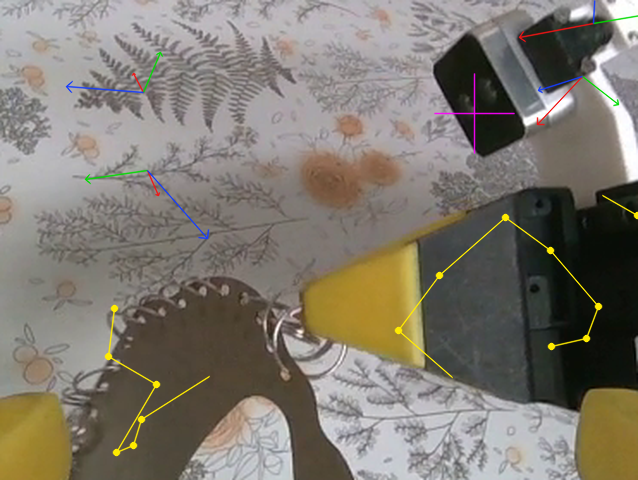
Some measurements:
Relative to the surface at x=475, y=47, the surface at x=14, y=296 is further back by 9.9 cm.
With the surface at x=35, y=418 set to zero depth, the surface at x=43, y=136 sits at 28.7 cm.
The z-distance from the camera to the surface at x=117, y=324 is 33.4 cm.
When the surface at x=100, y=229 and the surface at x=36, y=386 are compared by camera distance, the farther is the surface at x=100, y=229.
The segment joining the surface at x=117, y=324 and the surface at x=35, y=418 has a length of 25.7 cm.
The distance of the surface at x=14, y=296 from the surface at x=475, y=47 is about 24.0 cm.
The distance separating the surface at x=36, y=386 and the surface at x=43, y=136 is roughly 14.4 cm.
